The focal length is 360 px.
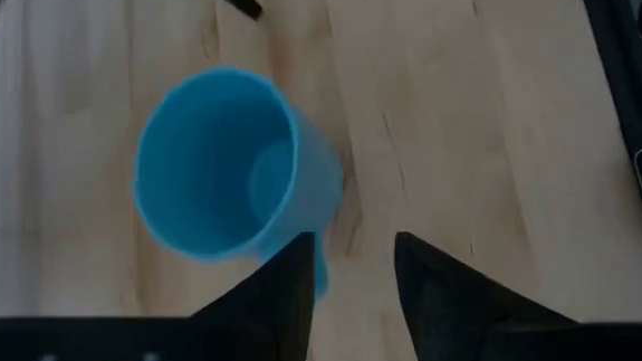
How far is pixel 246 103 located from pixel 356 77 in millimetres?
87

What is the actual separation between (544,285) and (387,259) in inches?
3.47

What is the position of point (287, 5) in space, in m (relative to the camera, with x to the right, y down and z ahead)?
(-0.025, -0.131, 0.272)

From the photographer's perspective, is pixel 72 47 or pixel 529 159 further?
pixel 72 47

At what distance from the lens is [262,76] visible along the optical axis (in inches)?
10.69

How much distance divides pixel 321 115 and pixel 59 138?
0.824 feet

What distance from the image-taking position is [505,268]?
0.204m

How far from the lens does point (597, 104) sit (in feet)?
0.657

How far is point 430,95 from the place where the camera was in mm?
231

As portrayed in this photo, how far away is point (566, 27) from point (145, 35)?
31.5 cm

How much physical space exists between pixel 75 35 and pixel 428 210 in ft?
1.163

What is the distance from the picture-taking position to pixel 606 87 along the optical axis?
200mm

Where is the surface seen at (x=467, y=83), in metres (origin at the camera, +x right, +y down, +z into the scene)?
(0.091, -0.061, 0.225)

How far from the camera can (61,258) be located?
31.3cm

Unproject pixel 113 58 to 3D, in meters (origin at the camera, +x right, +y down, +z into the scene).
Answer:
(-0.183, -0.107, 0.322)

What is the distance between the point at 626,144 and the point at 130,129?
1.141ft

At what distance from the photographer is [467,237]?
0.213m

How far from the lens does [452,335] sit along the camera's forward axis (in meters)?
0.069

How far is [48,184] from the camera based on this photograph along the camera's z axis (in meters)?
0.329

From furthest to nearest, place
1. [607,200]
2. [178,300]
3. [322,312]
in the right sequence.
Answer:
[178,300], [322,312], [607,200]

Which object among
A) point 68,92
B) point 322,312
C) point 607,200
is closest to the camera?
point 607,200

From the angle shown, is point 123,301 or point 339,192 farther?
point 123,301

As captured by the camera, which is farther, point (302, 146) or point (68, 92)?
point (68, 92)
